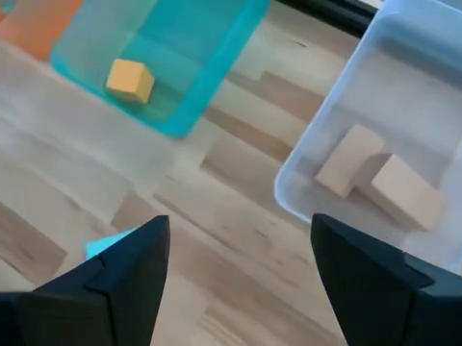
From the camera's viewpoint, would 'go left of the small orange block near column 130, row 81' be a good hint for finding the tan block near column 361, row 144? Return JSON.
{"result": "no"}
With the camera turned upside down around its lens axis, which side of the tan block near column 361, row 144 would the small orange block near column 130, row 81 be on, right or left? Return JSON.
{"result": "right"}
